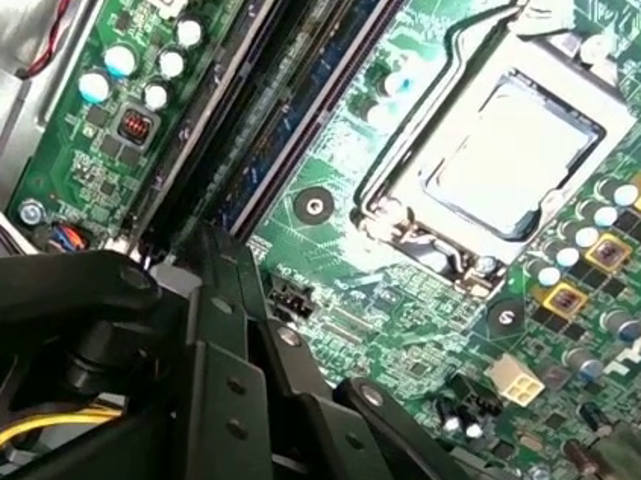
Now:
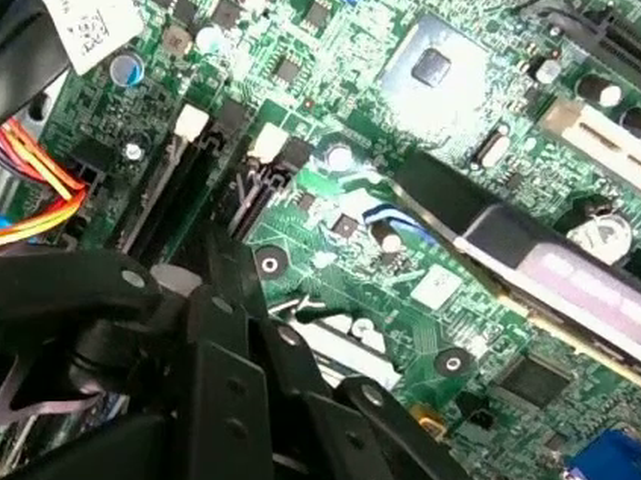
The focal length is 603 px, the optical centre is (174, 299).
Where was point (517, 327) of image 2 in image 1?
out of view
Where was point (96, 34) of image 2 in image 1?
out of view
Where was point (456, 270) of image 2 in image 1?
out of view
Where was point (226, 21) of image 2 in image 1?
out of view
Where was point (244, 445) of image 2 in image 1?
on the gripper
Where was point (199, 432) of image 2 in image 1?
on the gripper
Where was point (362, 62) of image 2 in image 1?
out of view
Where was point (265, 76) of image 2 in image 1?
out of view
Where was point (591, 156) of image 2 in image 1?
out of view
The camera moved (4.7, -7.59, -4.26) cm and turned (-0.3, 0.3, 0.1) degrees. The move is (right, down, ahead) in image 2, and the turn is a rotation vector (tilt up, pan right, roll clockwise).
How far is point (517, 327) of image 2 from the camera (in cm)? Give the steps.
Same point in image 1: out of view, so can't triangulate
Depth: about 20.0 cm
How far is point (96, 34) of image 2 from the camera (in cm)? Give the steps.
Same point in image 1: out of view, so can't triangulate
Depth: about 9.3 cm
